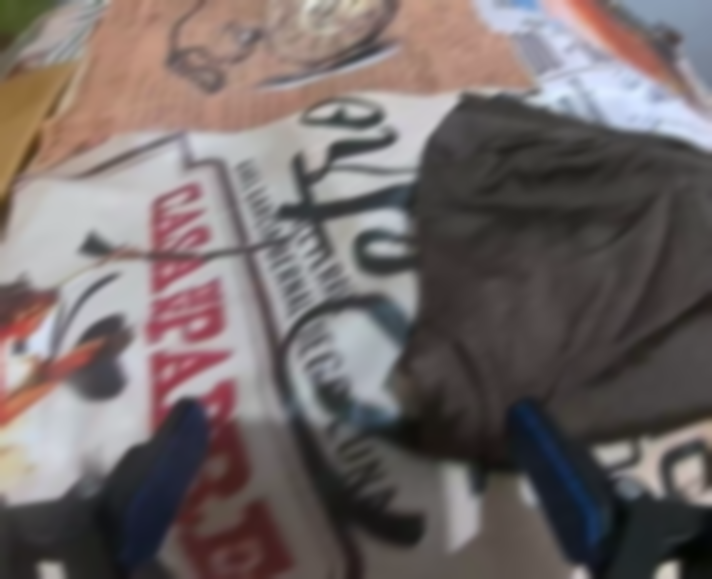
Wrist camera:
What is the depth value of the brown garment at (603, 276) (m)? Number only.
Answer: 0.133
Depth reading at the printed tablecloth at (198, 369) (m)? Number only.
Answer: 0.148
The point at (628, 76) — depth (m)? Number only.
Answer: 0.241
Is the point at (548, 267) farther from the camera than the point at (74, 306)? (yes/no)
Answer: No.
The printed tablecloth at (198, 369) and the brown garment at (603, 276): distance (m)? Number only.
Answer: 0.159
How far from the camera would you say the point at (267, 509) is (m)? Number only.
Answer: 0.113
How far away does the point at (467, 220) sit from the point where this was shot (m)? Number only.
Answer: 0.157
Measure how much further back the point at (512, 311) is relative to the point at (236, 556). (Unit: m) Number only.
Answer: 0.026
